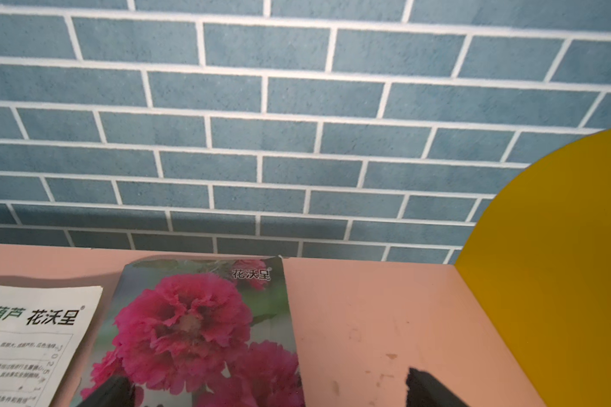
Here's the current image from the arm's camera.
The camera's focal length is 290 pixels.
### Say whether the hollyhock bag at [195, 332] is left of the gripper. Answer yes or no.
yes

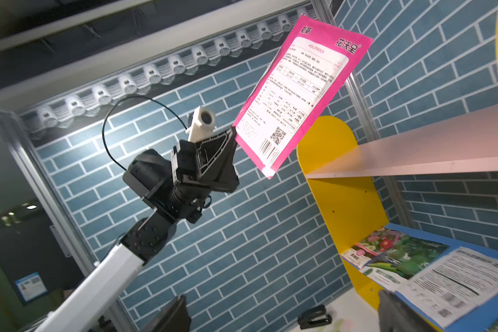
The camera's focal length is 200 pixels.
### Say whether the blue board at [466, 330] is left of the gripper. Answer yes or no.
no

